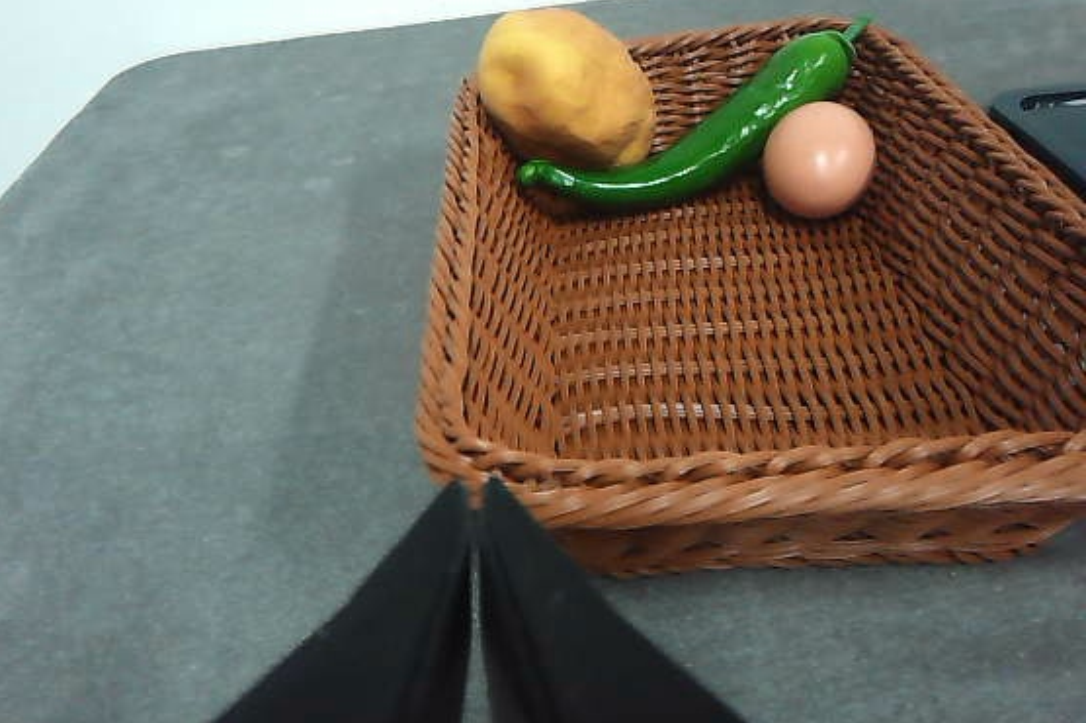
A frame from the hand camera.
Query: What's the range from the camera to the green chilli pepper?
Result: 0.387 metres
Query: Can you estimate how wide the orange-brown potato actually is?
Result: 0.075 metres
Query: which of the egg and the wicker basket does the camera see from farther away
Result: The egg
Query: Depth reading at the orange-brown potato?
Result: 0.352 metres
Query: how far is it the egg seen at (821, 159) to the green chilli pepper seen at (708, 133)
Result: 0.055 metres
